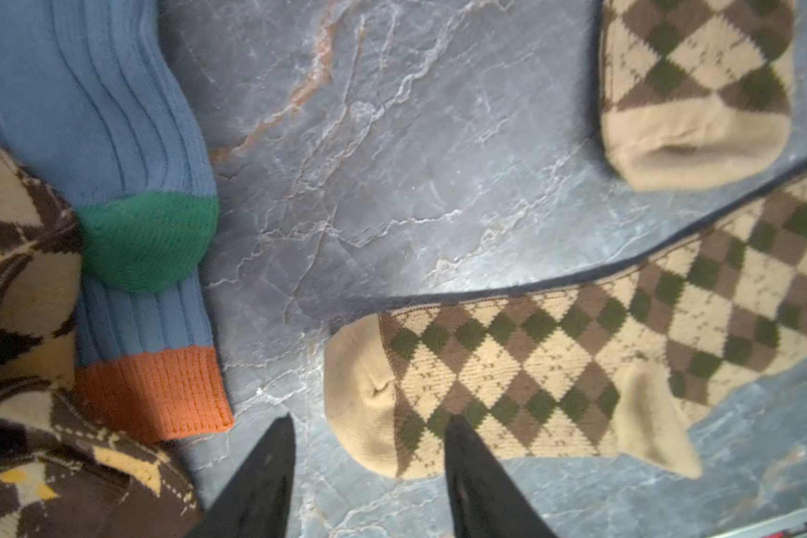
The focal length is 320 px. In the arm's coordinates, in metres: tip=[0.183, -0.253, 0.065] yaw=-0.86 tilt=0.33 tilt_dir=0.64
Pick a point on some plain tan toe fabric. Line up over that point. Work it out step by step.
Plain tan toe fabric: at (360, 381)
Where the gripper would land: (360, 362)
Gap right in the image: about 0.001 m
Gap up in the image: about -0.008 m
Image right, in the arm's axes = (cos(yaw), sin(yaw)) = (cos(-0.86), sin(-0.86)) = (0.652, -0.758)
Image up, in the arm's axes = (-sin(yaw), cos(yaw)) = (0.758, 0.652)
Move = gap right * image right + gap up * image up = 0.001 * (0.652, -0.758) + (-0.008) * (0.758, 0.652) = (-0.005, -0.006) m
Target = tip + move = (0.183, -0.253) + (-0.005, -0.006) = (0.178, -0.259) m
Distance to move = sqrt((-0.005)^2 + (-0.006)^2) = 0.008 m
Already lined up (within 0.02 m)? 0.008 < 0.02, so yes
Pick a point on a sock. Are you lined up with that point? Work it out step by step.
Sock: at (696, 41)
Where the gripper would land: (360, 362)
Gap right in the image: about 0.133 m
Gap up in the image: about 0.124 m
Image right, in the arm's axes = (cos(yaw), sin(yaw)) = (cos(-0.86), sin(-0.86)) = (0.652, -0.758)
Image up, in the arm's axes = (-sin(yaw), cos(yaw)) = (0.758, 0.652)
Move = gap right * image right + gap up * image up = 0.133 * (0.652, -0.758) + 0.124 * (0.758, 0.652) = (0.181, -0.020) m
Target = tip + move = (0.183, -0.253) + (0.181, -0.020) = (0.364, -0.273) m
Distance to move = sqrt(0.181^2 + (-0.020)^2) = 0.182 m
Lined up (within 0.02 m)? 0.182 >= 0.02, so no
